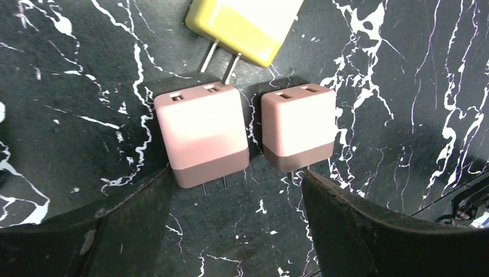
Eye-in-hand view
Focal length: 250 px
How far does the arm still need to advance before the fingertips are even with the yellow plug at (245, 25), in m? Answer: 0.022
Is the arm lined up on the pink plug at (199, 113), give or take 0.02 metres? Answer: No.
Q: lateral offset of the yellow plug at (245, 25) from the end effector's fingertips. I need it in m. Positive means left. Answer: -0.005
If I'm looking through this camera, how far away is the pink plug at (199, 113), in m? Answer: 0.115
